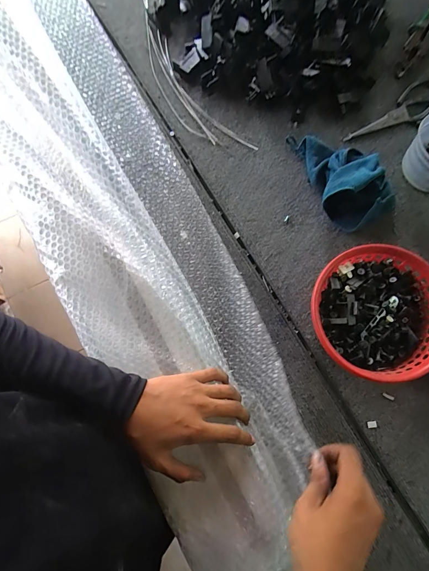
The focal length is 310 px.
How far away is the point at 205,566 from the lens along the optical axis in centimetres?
35.7

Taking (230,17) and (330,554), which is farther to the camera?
(230,17)

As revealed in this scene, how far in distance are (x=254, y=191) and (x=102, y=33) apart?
0.42m

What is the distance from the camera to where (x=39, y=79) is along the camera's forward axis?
518 millimetres

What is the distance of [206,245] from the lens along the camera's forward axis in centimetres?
52.7

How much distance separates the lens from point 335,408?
44.2 centimetres

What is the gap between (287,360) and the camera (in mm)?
470

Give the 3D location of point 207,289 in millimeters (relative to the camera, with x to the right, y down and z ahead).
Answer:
(-9, 13, 505)

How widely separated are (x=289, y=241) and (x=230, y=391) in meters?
0.27

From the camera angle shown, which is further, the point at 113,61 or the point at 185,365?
the point at 113,61

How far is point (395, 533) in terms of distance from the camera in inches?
15.14

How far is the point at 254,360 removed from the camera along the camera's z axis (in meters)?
0.45

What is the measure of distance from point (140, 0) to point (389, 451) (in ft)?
3.06

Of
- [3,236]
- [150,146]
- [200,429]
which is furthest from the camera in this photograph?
[3,236]

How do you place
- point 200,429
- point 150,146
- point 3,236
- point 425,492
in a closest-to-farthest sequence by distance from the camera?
point 200,429 → point 425,492 → point 150,146 → point 3,236

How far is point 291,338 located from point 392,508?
0.913 ft

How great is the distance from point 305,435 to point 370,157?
16.84 inches

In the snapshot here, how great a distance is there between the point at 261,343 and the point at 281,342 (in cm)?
4.9

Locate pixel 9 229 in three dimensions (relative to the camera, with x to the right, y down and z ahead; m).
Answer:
(-0.963, -0.243, 1.589)

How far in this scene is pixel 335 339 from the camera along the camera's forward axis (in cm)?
43.3

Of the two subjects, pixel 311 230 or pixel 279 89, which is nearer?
pixel 311 230

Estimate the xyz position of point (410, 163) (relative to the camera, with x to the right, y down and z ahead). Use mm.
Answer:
(339, -204, 544)

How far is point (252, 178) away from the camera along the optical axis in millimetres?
572
